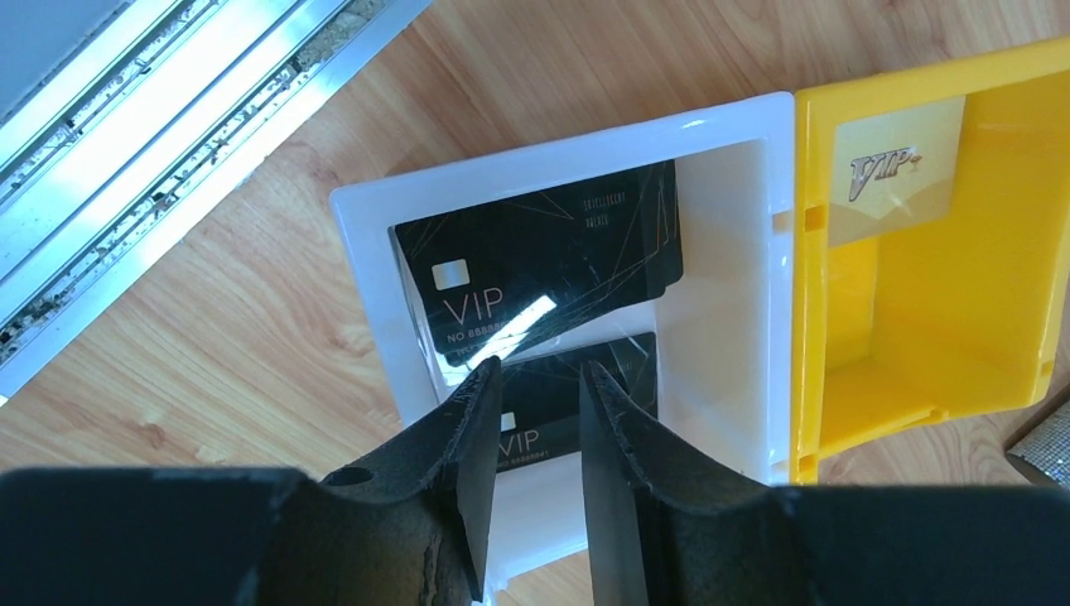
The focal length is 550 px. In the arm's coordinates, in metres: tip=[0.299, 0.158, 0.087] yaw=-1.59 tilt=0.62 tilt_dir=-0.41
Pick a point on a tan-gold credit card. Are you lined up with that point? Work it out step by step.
Tan-gold credit card: at (897, 145)
Going straight down, the gripper lands at: (508, 322)
Offset right in the image ~ 0.148 m
Offset up in the image ~ 0.061 m
Image right, in the arm's axes = (cos(yaw), sin(yaw)) = (cos(-1.59), sin(-1.59)) = (-0.019, -1.000)
Image up, in the arm's axes = (-sin(yaw), cos(yaw)) = (1.000, -0.019)
Move = offset right * image right + offset up * image up = 0.148 * (-0.019, -1.000) + 0.061 * (1.000, -0.019) = (0.058, -0.149) m
New position = tip + move = (0.299, 0.158) + (0.058, -0.149) = (0.357, 0.009) m
Length of the move = sqrt(0.058**2 + (-0.149)**2) = 0.160 m
Lined up (within 0.02 m)? 0.160 >= 0.02, so no
